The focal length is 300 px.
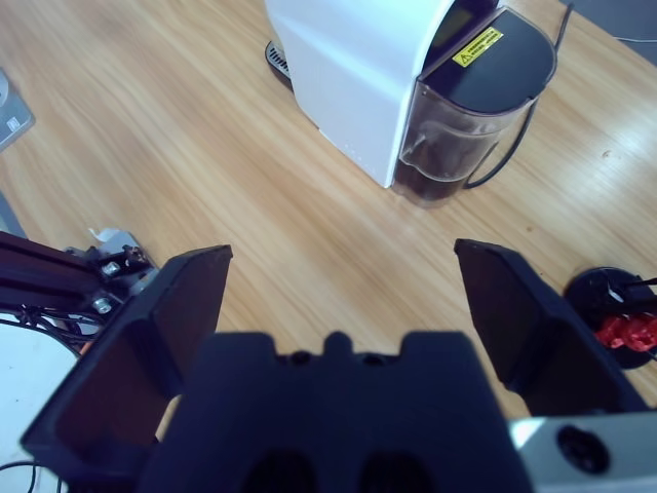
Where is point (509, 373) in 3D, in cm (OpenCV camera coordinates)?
(5.2, 3.4, 9.1)

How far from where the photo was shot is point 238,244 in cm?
37.6

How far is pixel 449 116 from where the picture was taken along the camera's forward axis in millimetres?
226

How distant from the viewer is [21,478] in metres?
0.32

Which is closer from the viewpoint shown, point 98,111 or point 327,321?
point 327,321

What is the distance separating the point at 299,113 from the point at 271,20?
0.395 feet

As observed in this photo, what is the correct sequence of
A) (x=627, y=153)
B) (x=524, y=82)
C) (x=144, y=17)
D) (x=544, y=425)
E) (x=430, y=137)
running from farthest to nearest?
(x=144, y=17), (x=627, y=153), (x=430, y=137), (x=524, y=82), (x=544, y=425)

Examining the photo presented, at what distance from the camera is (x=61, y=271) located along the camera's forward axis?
0.28 m

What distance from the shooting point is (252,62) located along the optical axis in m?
0.45

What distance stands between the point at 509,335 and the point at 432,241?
285 millimetres

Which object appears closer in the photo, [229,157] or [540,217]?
[540,217]

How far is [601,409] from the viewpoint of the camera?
6.4 cm

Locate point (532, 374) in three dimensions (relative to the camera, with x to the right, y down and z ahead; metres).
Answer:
(0.056, 0.032, 0.087)

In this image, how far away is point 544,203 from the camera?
1.214 feet

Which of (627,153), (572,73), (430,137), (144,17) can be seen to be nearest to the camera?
(430,137)

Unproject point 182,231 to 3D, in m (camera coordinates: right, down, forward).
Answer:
(-0.195, -0.037, 0.384)

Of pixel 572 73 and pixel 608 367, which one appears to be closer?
pixel 608 367

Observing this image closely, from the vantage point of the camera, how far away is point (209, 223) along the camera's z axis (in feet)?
1.26

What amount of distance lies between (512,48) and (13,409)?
620 millimetres

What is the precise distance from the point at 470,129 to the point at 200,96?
0.39 m

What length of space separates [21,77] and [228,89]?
1.194 ft

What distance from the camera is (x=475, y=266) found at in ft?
0.37

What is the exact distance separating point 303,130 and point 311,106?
1.55 inches
